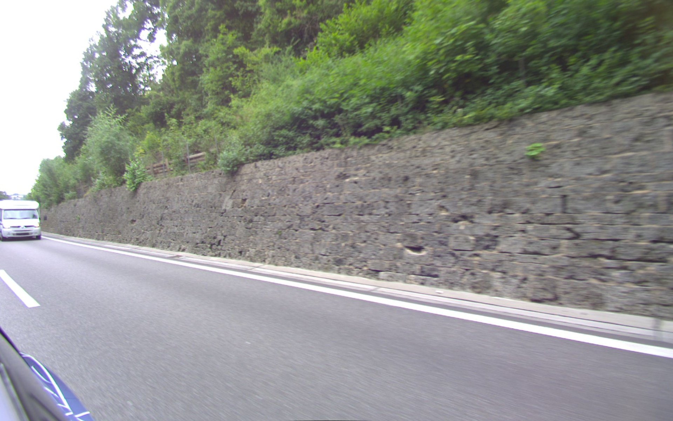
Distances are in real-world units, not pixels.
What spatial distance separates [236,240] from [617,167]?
9305mm

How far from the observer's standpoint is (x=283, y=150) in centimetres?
1119

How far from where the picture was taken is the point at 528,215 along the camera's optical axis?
223 inches

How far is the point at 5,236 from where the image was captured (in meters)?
23.3

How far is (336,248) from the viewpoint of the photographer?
8.14 meters

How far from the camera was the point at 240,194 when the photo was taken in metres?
11.4

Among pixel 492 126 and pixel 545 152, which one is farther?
pixel 492 126

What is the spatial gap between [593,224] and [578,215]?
212 millimetres

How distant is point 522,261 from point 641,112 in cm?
265

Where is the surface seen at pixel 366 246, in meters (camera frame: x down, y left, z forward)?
(0.78, -0.77, 7.63)

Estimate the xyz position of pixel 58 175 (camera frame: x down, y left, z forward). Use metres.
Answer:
(-3.01, 25.01, 32.03)

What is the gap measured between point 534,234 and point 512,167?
1.19 m

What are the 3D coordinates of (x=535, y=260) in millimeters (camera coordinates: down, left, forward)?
(773, -3197, 5481)

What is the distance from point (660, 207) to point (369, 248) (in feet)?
15.3

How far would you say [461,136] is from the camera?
6.84m

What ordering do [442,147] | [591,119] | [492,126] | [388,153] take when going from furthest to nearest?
[388,153], [442,147], [492,126], [591,119]

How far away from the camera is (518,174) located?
5.95 m

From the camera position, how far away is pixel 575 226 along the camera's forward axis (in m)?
5.25

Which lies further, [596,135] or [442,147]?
[442,147]

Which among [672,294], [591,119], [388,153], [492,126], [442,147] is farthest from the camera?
[388,153]

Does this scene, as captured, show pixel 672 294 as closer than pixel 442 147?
Yes

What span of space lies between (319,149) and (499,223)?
5688mm

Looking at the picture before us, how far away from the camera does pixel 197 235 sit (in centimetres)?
1256
